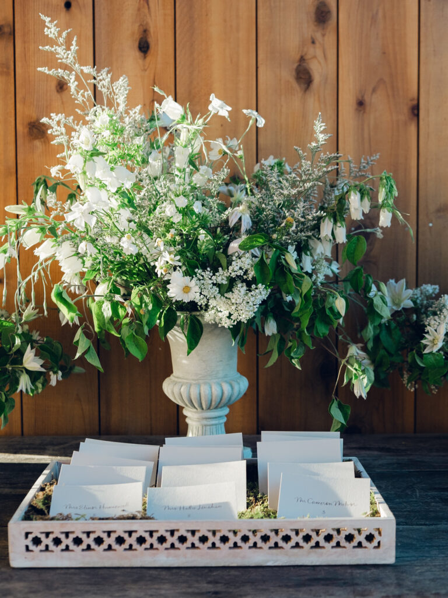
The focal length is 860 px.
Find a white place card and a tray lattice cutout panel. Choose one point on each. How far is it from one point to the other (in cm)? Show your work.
White place card: at (96, 500), depth ≈ 89.9 cm
Tray lattice cutout panel: at (205, 541), depth ≈ 88.4 cm
Offset in the image plane ≈ 12.1 cm
Depth offset = 89.9 - 88.4 = 1.5 cm
Distance = √(offset in the image plane² + depth offset²) = √(12.1² + 1.5²) = 12.2 cm
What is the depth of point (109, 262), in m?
0.996
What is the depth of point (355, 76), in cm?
127.0
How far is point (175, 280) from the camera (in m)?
0.952
